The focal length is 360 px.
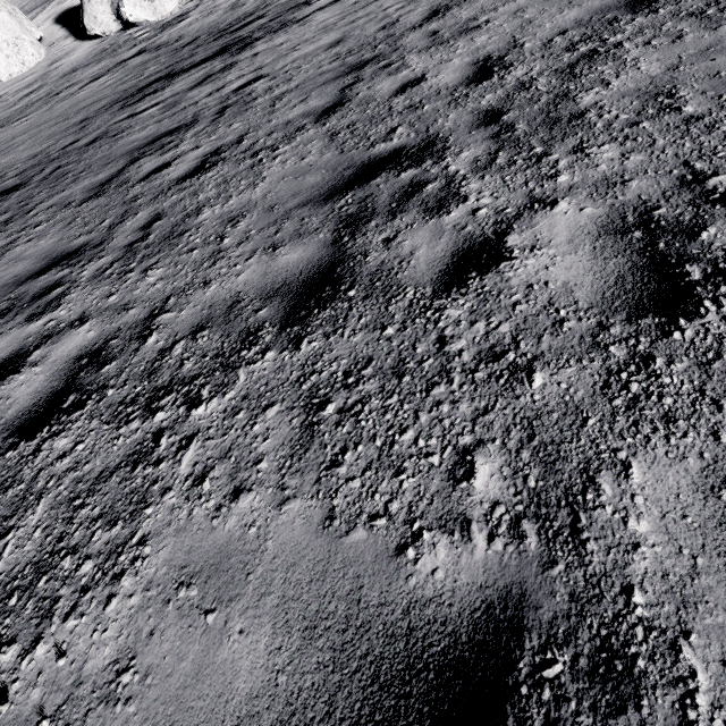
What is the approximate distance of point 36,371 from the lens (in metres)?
3.09

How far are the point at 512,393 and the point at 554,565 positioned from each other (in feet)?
2.47

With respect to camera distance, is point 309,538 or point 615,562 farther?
point 309,538

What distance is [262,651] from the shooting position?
4.63 ft

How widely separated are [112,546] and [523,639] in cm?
194

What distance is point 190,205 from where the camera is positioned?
14.9ft

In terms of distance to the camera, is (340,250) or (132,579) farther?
(340,250)

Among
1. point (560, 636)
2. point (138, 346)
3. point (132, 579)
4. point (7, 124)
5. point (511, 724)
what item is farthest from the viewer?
point (7, 124)

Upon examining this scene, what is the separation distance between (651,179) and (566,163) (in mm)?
620

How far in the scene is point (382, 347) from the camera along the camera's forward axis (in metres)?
2.21

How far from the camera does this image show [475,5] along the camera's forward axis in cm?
667

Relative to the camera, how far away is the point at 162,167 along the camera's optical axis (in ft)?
19.4

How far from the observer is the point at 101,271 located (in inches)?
157

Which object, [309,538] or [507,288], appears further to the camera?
[507,288]

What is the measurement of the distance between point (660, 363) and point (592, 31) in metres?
5.10

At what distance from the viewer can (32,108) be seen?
1430 cm

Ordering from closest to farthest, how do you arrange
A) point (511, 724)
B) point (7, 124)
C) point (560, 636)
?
point (511, 724) → point (560, 636) → point (7, 124)

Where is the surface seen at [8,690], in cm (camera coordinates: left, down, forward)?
(153, 142, 157)

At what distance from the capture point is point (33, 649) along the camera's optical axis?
165 cm

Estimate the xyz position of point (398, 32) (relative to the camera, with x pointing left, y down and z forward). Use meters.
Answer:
(-0.69, -6.42, 7.05)

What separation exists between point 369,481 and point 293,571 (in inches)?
19.5

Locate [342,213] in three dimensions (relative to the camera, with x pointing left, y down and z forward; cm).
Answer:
(19, -138, 337)

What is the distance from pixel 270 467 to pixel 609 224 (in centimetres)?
256
